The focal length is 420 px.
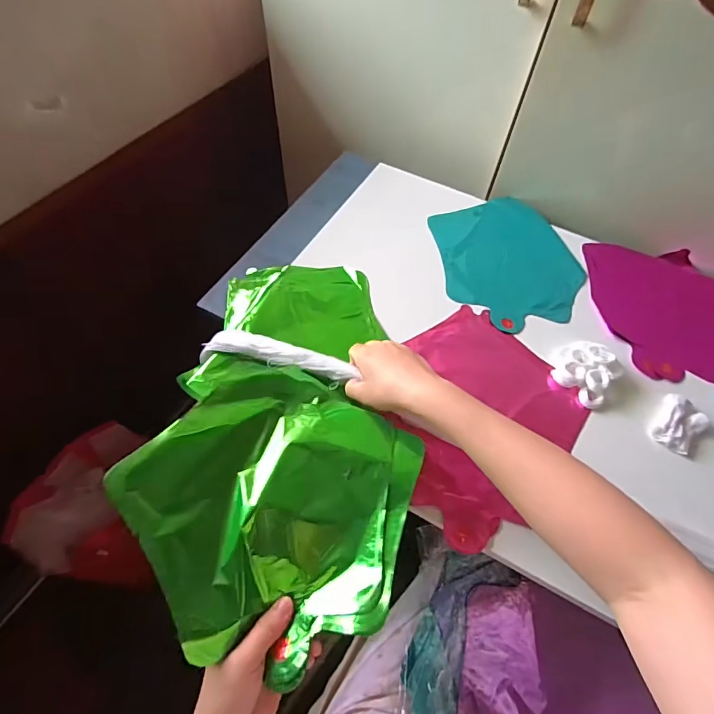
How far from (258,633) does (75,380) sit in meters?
0.739

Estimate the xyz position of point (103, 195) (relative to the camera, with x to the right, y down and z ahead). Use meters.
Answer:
(-0.488, -0.310, 0.806)

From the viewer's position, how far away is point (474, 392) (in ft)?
1.612

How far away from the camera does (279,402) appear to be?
410 mm

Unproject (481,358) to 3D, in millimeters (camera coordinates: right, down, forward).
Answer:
(152, 2, 510)

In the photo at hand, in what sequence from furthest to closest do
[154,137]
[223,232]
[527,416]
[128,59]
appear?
1. [223,232]
2. [154,137]
3. [128,59]
4. [527,416]

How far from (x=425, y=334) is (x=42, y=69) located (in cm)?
66.7

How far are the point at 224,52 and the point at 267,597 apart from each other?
0.995m

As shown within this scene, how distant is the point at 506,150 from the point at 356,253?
0.297m

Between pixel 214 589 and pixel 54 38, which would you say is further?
pixel 54 38

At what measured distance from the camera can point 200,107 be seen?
2.952 ft

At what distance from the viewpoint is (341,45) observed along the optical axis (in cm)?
74.6

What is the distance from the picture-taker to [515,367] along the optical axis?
50.6cm

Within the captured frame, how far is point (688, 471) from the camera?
1.482 ft

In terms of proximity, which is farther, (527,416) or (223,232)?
(223,232)

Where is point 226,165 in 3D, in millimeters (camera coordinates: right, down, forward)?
(-307, -452, 989)

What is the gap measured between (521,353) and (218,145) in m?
0.834

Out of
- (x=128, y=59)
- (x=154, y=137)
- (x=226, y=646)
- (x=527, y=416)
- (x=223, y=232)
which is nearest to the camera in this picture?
(x=226, y=646)

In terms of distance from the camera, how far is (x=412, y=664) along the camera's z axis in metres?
0.453

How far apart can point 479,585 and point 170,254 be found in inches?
34.82

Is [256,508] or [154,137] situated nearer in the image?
[256,508]

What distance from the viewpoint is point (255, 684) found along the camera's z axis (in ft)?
1.058

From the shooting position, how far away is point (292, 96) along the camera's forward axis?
830mm
